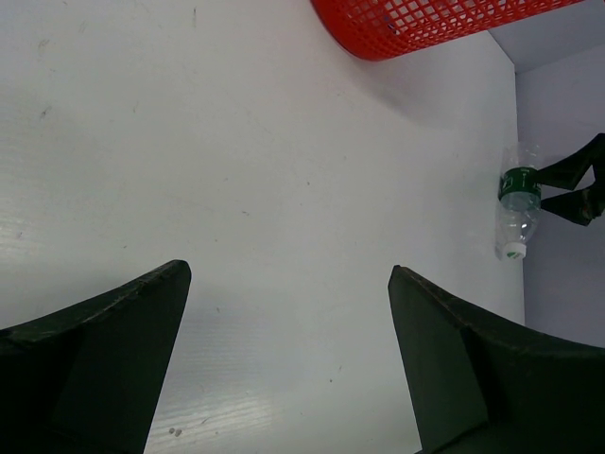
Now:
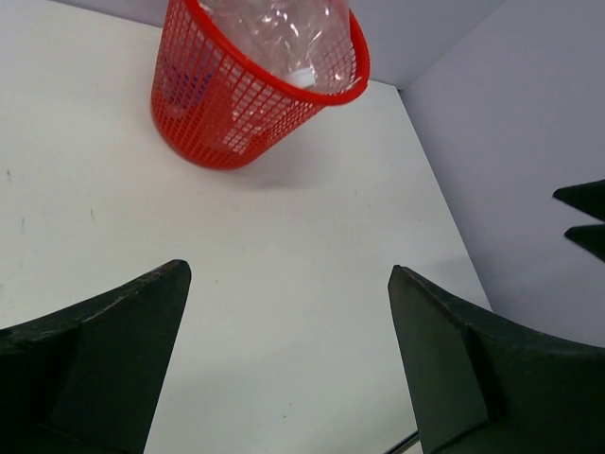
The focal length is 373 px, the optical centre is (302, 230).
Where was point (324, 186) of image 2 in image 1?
[434, 132]
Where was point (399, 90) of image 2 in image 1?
[516, 72]
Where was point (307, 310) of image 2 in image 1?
[384, 264]
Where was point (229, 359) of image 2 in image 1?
[295, 287]
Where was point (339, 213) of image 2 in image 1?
[439, 169]
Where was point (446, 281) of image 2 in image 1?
[500, 291]
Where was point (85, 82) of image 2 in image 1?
out of view
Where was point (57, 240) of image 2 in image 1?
[140, 25]
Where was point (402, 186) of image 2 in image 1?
[493, 172]
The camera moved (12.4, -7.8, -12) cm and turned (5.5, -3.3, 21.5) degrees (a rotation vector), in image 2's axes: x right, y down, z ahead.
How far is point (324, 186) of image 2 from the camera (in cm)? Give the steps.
Same point in image 1: (434, 132)
Lens distortion: small
Corrected for the turn = (434, 132) rotated by (-5.5, 3.3, -21.5) degrees = (416, 122)
Parallax in x = 416 - 324 = 92 px
Pixels from centre = 416 - 302 = 114 px
Depth = (focal length × move right - pixels from centre × move ahead) / parallax = (373 × 12.4 - 114 × (-12)) / 92 = (4625.2 - (-1368)) / 92 = 5993.2 / 92 = 65.1 cm
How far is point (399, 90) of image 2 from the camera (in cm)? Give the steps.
Same point in image 1: (516, 72)
Lens distortion: small
Corrected for the turn = (516, 72) rotated by (-5.5, 3.3, -21.5) degrees = (468, 39)
Parallax in x = 468 - 399 = 69 px
Pixels from centre = 468 - 302 = 166 px
Depth = (focal length × move right - pixels from centre × move ahead) / parallax = (373 × 12.4 - 166 × (-12)) / 69 = (4625.2 - (-1992)) / 69 = 6617.2 / 69 = 95.9 cm
